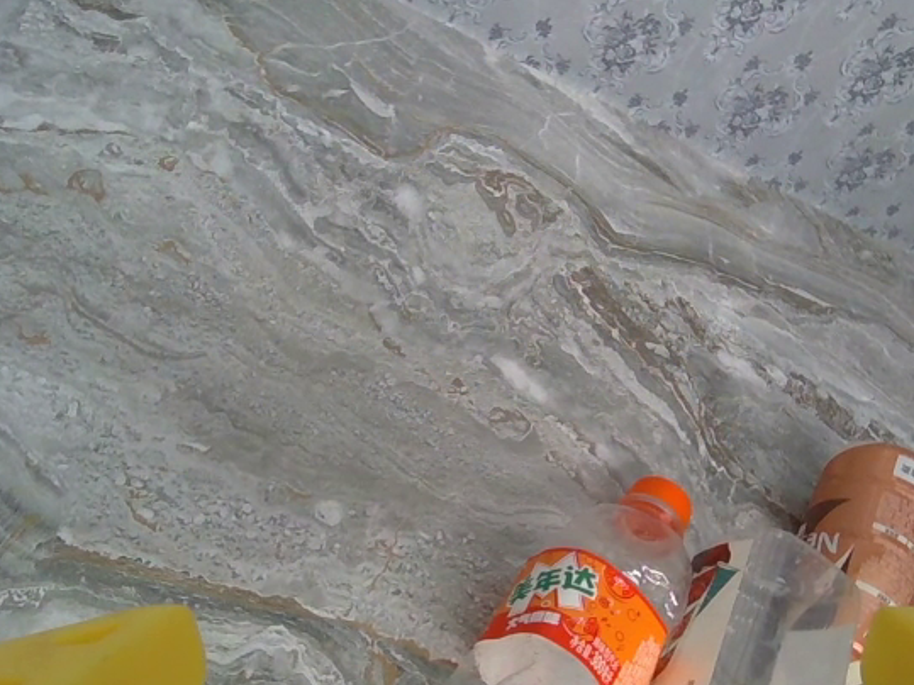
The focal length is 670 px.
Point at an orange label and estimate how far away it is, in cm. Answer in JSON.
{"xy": [572, 597], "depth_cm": 22.5}
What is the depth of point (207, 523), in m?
0.232
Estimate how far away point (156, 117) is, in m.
0.298
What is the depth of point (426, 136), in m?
0.373
